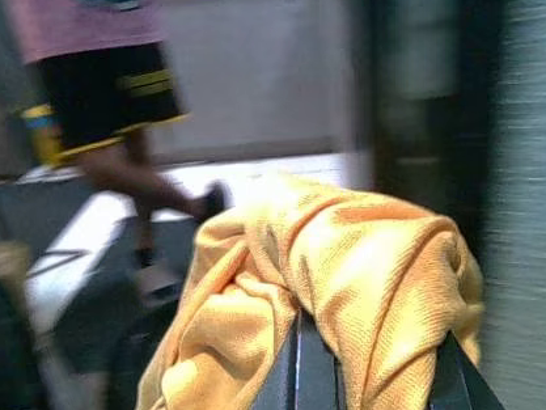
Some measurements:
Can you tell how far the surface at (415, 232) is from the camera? Approximately 8.5 cm.
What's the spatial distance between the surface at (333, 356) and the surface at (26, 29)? Approximately 122.8 cm.
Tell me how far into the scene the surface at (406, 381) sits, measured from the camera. Approximately 7.1 cm.
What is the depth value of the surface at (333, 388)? Approximately 7.2 cm.
